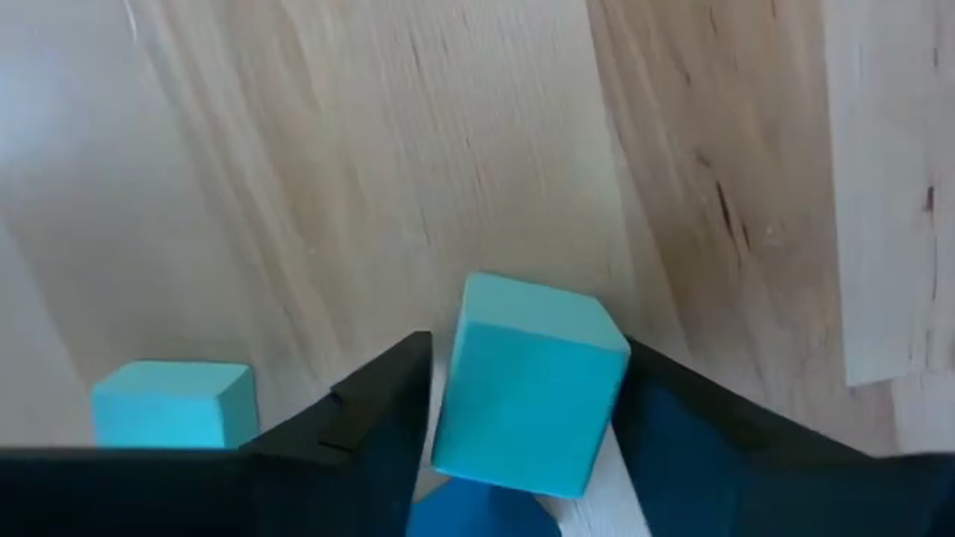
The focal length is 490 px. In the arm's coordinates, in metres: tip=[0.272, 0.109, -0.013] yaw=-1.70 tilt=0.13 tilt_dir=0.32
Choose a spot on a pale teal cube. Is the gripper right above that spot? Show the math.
Pale teal cube: pixel (530, 388)
Going straight down, the gripper lands at: (526, 357)
Offset right in the picture ≈ -0.001 m
Offset up in the picture ≈ 0.007 m, ignoring height (the point only appears below the landing spot because of the viewpoint)
Picture right, in the arm's axes = (cos(yaw), sin(yaw)) = (cos(-1.70), sin(-1.70)) = (-0.129, -0.992)
Picture up, in the arm's axes = (-sin(yaw), cos(yaw)) = (0.992, -0.129)
Move = offset right · picture right + offset up · picture up = -0.001 · (-0.129, -0.992) + 0.007 · (0.992, -0.129) = (0.007, 0.000) m
New position = tip + move = (0.272, 0.109) + (0.007, 0.000) = (0.279, 0.109) m
Distance to move = √(0.007² + 0.000²) = 0.007 m
Lined up (within 0.02 m)? 0.007 < 0.02, so yes
